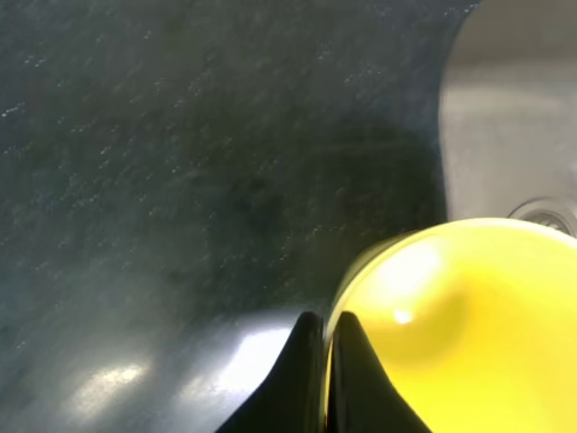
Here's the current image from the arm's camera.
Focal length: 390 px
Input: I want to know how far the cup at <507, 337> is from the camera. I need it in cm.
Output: 12.1 centimetres
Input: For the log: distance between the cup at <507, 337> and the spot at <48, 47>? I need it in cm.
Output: 18.7 centimetres
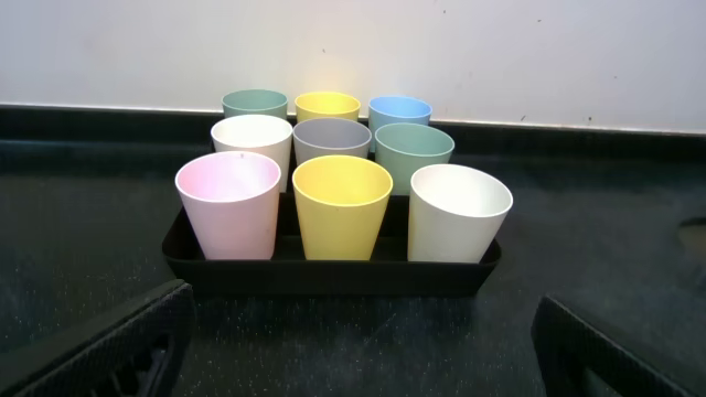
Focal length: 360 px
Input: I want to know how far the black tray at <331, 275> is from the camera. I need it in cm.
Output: 27.0 centimetres
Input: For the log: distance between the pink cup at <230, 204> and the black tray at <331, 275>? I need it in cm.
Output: 9.1 centimetres
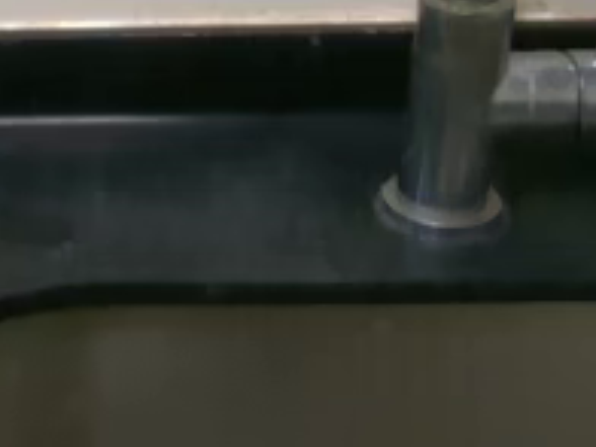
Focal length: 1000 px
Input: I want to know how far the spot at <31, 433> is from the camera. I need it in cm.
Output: 37.9 centimetres
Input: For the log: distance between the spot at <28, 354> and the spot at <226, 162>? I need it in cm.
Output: 13.5 centimetres
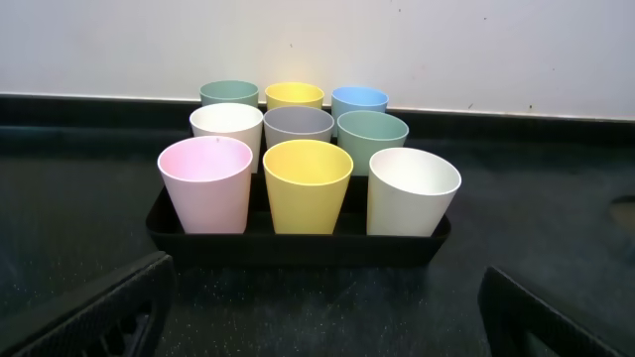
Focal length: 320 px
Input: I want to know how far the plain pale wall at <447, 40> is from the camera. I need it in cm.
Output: 43.5 centimetres
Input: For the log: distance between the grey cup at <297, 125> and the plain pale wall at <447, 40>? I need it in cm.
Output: 24.9 centimetres
